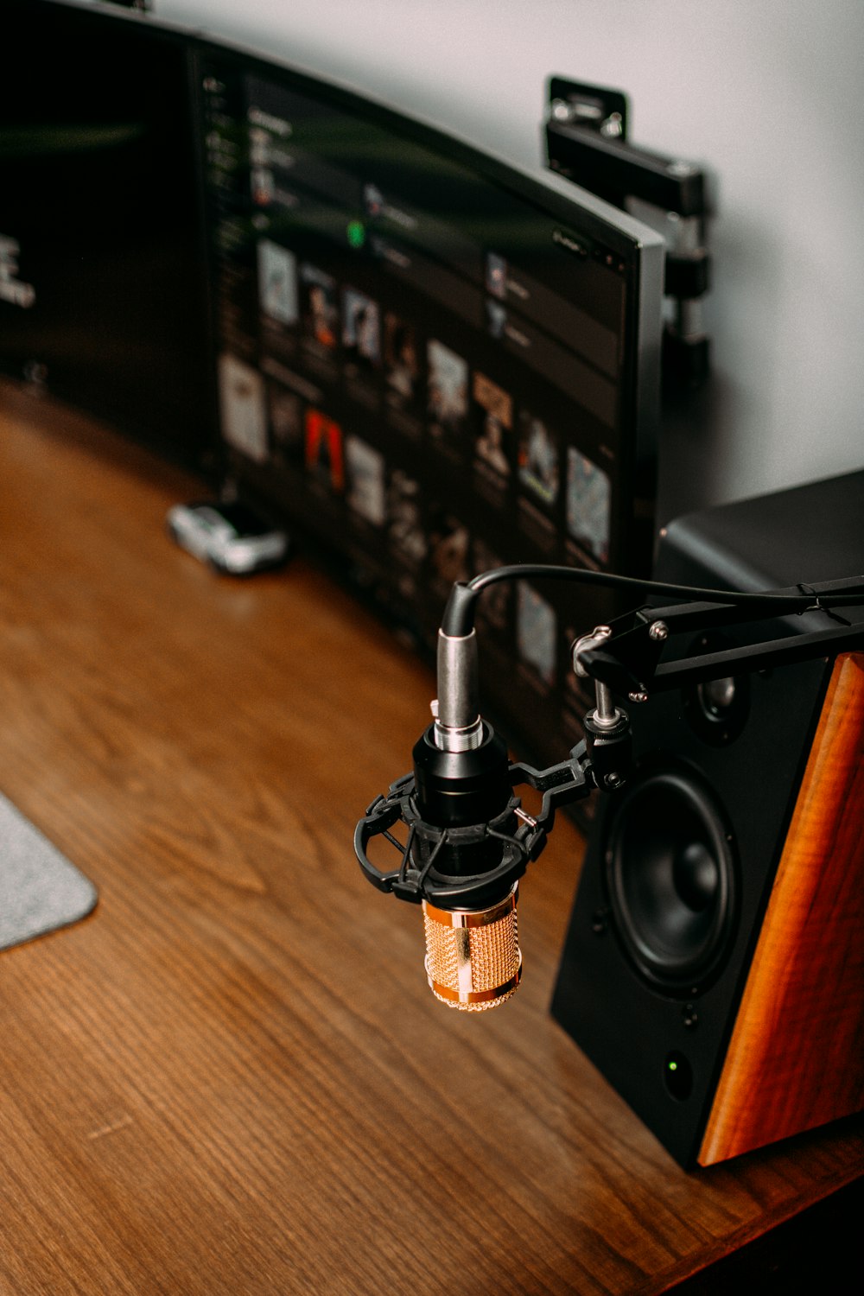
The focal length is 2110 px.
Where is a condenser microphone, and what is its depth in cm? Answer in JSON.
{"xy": [454, 809], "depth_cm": 98.3}
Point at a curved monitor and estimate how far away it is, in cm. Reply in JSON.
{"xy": [431, 365], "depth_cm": 152.1}
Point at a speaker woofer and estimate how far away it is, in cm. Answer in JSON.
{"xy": [670, 880], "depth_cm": 124.7}
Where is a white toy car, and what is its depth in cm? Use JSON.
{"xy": [227, 536], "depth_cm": 183.2}
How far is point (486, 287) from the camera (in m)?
1.410
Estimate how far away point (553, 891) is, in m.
1.446
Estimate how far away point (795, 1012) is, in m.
1.190
